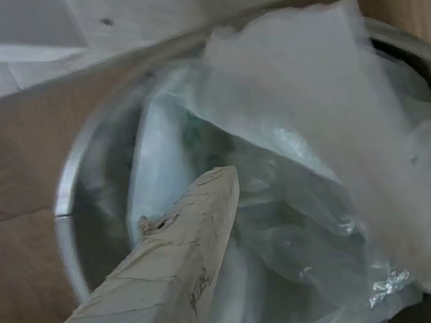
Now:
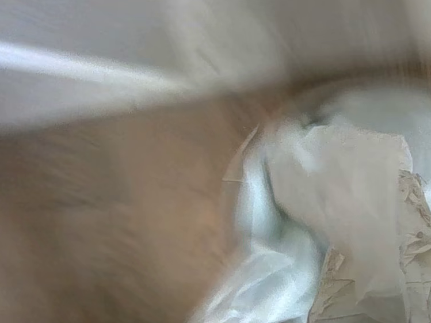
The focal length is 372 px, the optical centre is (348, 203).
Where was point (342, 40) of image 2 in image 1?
out of view
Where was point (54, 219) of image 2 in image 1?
out of view
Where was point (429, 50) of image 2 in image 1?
out of view
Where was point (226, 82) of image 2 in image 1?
[128, 39]
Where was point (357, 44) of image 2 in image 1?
out of view
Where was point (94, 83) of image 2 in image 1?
out of view
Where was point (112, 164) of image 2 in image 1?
[16, 164]
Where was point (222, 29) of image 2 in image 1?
out of view
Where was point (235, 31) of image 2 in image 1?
out of view
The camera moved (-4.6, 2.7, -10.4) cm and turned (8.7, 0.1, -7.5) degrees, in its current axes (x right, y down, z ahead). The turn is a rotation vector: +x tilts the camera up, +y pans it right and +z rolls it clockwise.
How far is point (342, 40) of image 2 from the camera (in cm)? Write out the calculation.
In image 1: out of view, so can't triangulate
Depth ≈ 51.2 cm
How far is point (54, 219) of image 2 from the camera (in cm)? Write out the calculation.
In image 1: out of view, so can't triangulate
Depth ≈ 59.3 cm
